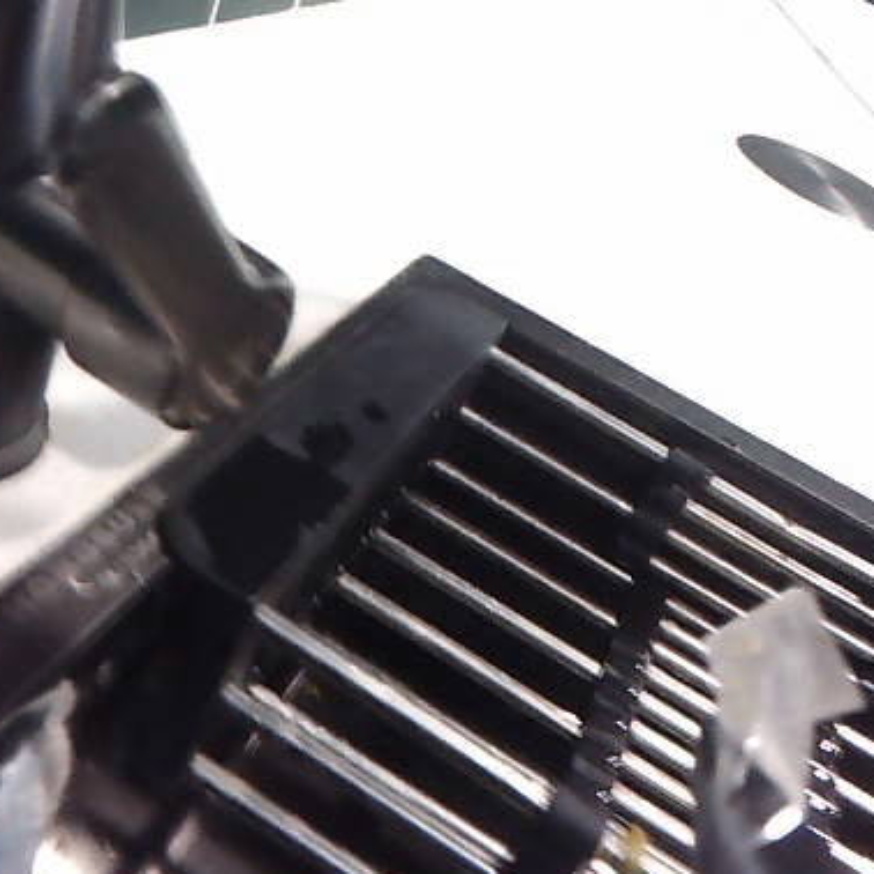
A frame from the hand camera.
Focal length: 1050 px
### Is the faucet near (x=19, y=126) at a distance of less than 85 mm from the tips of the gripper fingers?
No.

